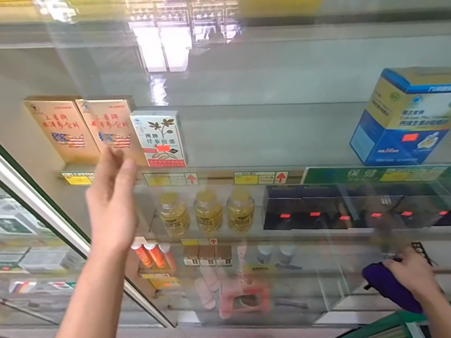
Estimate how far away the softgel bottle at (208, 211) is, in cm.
51.1
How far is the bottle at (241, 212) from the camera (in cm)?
51.1
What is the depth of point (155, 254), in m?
0.631
